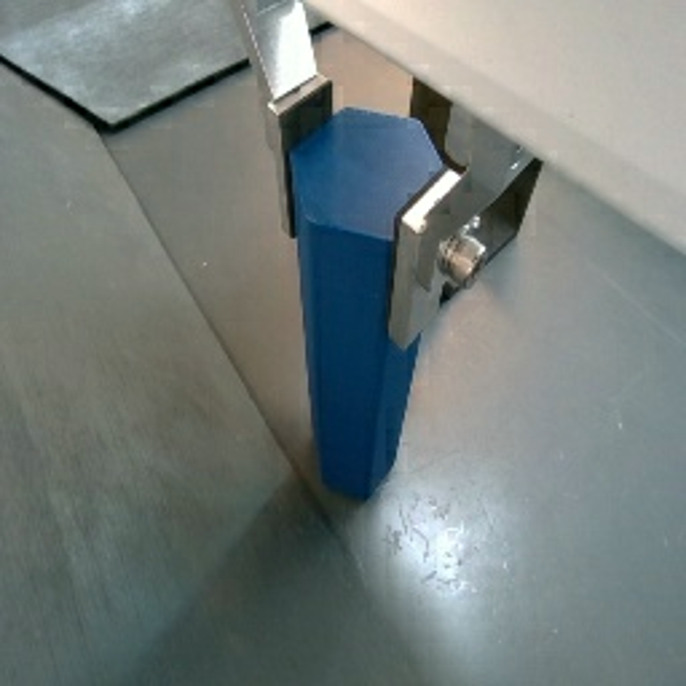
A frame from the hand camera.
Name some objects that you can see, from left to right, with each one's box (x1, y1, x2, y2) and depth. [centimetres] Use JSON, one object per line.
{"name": "gray metal plate", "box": [0, 0, 247, 126], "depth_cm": 37.9}
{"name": "gray metal plate", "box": [0, 70, 421, 686], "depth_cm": 15.9}
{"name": "gray metal plate", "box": [107, 32, 686, 686], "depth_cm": 22.9}

